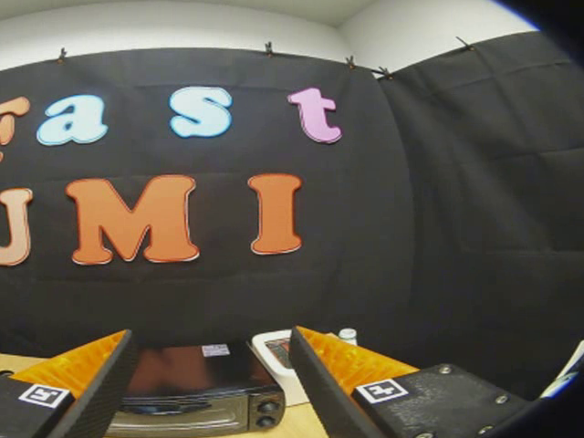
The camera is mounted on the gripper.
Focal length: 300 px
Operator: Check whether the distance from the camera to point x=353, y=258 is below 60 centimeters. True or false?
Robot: false
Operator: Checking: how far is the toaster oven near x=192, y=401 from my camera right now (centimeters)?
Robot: Roughly 39.4 centimeters.
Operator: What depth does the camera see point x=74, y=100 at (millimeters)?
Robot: I'd say 744 millimeters.
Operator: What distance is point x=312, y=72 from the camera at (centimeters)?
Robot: It's about 112.1 centimeters away.
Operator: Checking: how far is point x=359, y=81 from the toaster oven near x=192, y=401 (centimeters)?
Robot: Somewhere around 143.4 centimeters.
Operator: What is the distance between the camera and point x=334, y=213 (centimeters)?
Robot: Around 109.0 centimeters.
